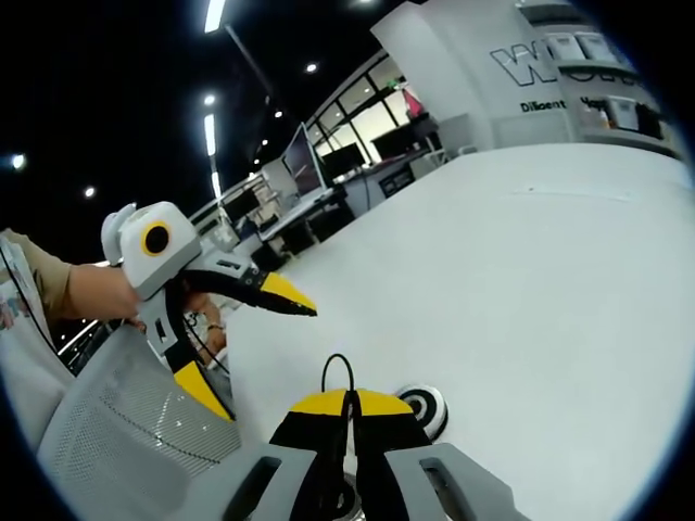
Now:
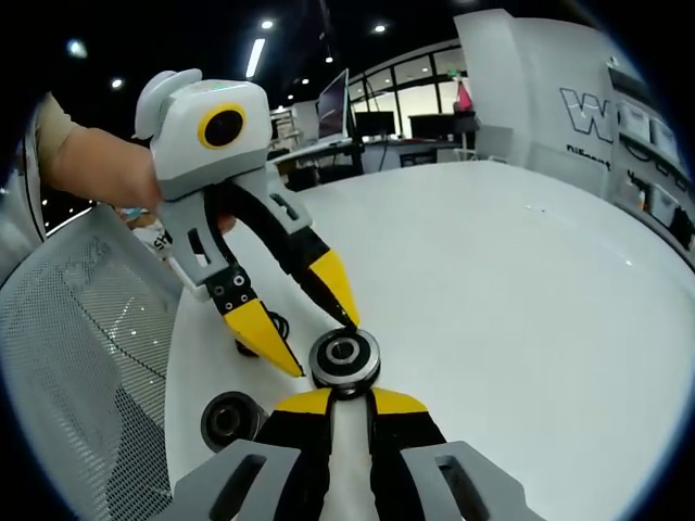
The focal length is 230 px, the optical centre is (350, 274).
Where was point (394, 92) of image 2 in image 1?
[349, 123]
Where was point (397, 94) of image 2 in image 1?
[352, 124]
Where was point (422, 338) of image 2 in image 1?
[471, 363]
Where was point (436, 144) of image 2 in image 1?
[406, 158]
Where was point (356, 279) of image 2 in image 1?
[394, 330]
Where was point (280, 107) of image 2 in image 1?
[251, 174]
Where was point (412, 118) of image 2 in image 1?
[375, 142]
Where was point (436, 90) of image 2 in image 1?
[384, 106]
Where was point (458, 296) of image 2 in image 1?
[489, 312]
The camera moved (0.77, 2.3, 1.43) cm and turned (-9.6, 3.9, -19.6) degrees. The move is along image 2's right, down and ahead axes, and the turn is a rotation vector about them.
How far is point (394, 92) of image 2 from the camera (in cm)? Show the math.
Same point in image 1: (349, 123)
Lens distortion: too large to triangulate
Estimated depth ~ 292.2 cm
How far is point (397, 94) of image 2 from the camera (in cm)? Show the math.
Same point in image 1: (352, 124)
Lens distortion: too large to triangulate
Estimated depth ~ 292.3 cm
